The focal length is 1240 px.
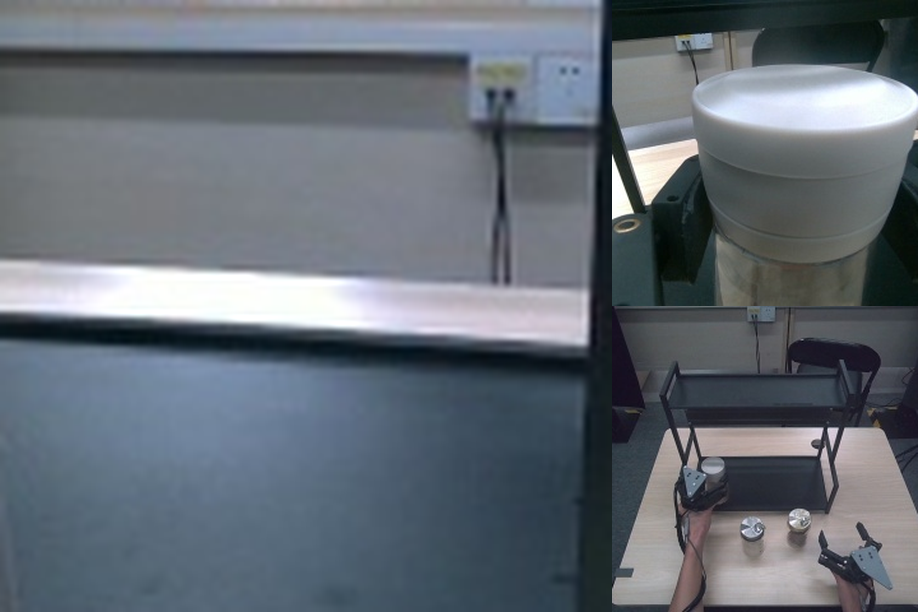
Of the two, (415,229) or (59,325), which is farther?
(415,229)

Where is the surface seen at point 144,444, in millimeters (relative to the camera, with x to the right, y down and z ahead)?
(-50, 45, 398)

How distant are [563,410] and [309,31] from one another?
1.371 m

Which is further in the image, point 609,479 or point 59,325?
point 59,325

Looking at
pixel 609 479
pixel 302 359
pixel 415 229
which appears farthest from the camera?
pixel 415 229

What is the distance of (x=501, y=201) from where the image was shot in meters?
1.702

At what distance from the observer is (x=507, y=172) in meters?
1.689

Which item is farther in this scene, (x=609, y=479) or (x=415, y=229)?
(x=415, y=229)

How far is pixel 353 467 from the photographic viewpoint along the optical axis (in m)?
0.376

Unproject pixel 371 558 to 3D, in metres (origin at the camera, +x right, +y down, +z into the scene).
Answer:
(0.017, 0.066, 0.318)

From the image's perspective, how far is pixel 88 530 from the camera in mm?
339

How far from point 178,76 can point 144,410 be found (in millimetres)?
1429

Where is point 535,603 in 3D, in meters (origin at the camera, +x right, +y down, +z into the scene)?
(0.055, 0.071, 0.289)

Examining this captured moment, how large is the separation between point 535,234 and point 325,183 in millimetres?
306

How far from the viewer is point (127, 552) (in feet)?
1.063

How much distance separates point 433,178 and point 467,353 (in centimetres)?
127.9

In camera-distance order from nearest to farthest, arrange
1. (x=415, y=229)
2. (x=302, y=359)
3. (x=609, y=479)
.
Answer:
1. (x=609, y=479)
2. (x=302, y=359)
3. (x=415, y=229)

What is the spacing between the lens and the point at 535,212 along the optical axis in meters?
1.690

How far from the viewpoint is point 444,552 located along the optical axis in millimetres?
318

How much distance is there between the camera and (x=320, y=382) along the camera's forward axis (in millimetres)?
461

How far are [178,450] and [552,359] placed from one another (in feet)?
0.481

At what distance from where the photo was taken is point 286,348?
1.622 feet

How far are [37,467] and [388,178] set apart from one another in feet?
4.576
